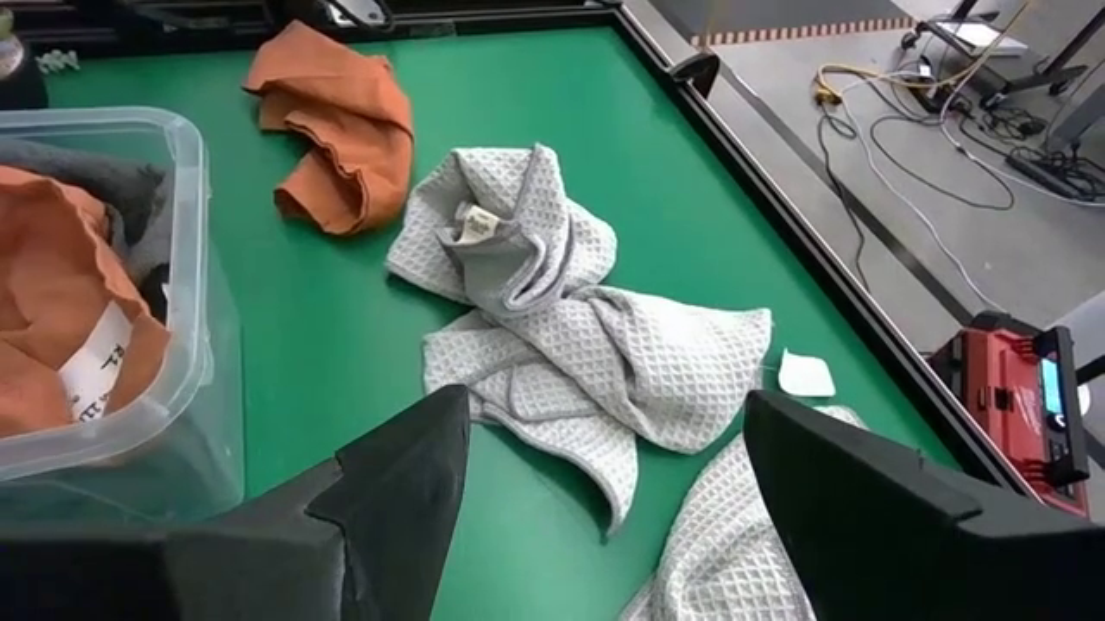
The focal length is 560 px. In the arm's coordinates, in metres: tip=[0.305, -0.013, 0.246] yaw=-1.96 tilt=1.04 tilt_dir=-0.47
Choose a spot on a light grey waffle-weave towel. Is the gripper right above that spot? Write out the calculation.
Light grey waffle-weave towel: pixel (727, 578)
Going straight down, the gripper lands: below the image
Gap right in the image: about 0.109 m
Gap up in the image: about 0.023 m
Image right, in the arm's axes = (cos(yaw), sin(yaw)) = (cos(-1.96), sin(-1.96)) = (-0.379, -0.925)
Image up, in the arm's axes = (-sin(yaw), cos(yaw)) = (0.925, -0.379)
Move = gap right * image right + gap up * image up = 0.109 * (-0.379, -0.925) + 0.023 * (0.925, -0.379) = (-0.020, -0.110) m
Goal = tip + move = (0.305, -0.013) + (-0.020, -0.110) = (0.285, -0.123) m
Length of the move = sqrt((-0.020)^2 + (-0.110)^2) = 0.112 m
Lined up (within 0.02 m)? 0.112 >= 0.02, so no
